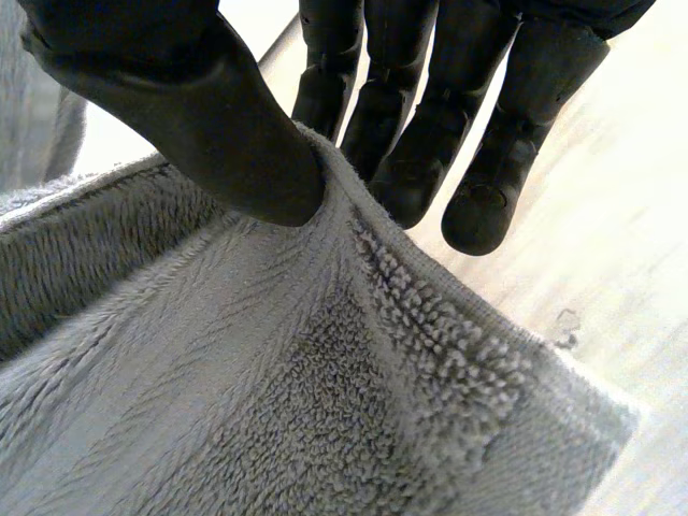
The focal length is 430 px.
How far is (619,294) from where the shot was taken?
458 mm

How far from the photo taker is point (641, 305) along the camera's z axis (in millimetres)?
446

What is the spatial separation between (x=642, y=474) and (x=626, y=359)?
107 millimetres

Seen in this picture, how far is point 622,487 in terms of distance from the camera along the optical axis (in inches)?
15.79

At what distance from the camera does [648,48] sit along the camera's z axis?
53.8cm

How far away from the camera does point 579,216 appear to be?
19.83 inches

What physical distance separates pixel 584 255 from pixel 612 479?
0.233 metres

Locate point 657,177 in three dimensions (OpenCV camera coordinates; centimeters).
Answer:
(36.6, -8.8, 48.4)

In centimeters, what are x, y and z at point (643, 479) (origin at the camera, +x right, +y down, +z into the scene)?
(28.7, 21.3, 39.7)

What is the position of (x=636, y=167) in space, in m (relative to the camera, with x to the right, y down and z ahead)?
(0.351, -0.103, 0.496)

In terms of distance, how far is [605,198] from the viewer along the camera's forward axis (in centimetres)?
49.9

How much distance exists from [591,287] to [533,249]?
0.248 ft

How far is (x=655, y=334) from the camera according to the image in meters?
0.432

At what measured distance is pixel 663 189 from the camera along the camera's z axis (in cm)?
47.8

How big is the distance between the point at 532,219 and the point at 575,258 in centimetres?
6.9

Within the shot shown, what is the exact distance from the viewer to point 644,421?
0.411 meters
